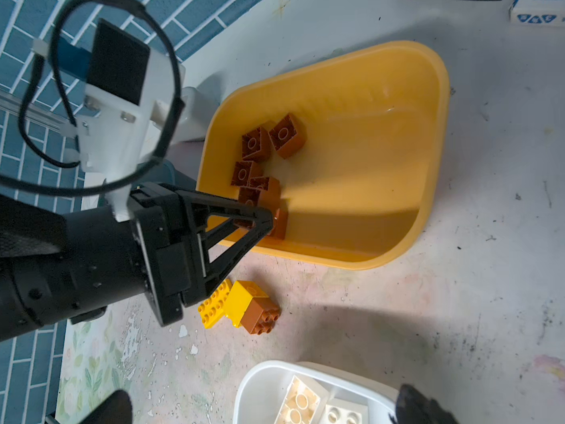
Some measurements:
1. Which way in the image, up or down, should the robot move the yellow tub @ <368, 99> to put it at the yellow brick @ <210, 309>?
Down
2. Relative to the yellow brick @ <210, 309>, tell me if the yellow tub @ <368, 99> is right or left in the image.
Right
3. Can you tell me whether moving the gripper 20 in forward would bring its fingertips beyond the yellow brick @ <210, 309>?
Yes
